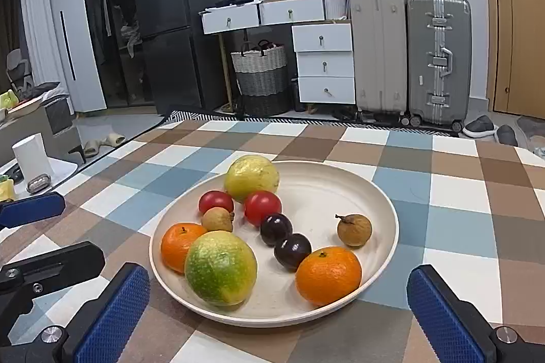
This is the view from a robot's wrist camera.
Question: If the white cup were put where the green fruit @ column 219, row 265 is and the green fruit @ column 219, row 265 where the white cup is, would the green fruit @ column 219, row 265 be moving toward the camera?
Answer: No

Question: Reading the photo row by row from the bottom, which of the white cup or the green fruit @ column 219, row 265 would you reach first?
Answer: The green fruit

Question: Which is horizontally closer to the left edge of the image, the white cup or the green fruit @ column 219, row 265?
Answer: The white cup

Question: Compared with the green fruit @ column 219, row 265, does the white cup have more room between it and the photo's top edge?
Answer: No

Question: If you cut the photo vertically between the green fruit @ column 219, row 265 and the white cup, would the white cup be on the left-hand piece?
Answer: Yes

